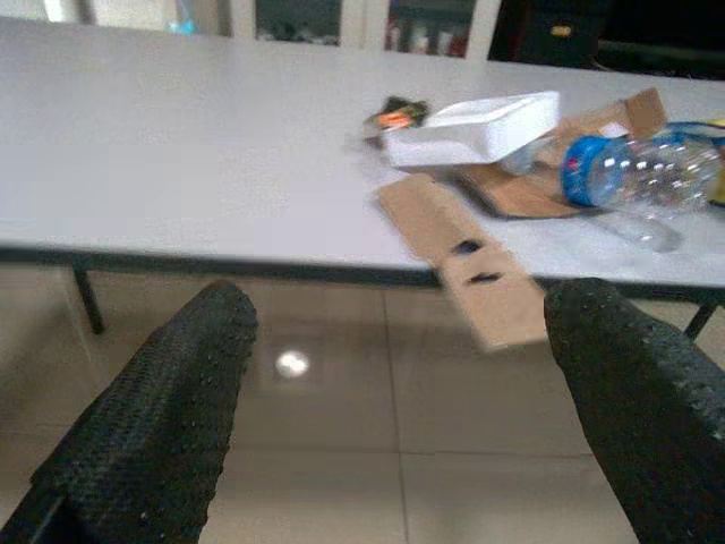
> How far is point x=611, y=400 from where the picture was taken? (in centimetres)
7.5cm
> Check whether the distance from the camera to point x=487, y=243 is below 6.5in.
nope
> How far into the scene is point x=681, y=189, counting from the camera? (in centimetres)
30.7cm
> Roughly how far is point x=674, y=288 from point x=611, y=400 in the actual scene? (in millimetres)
265mm
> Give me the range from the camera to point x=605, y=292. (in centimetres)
8.6cm
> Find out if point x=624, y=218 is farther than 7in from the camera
yep
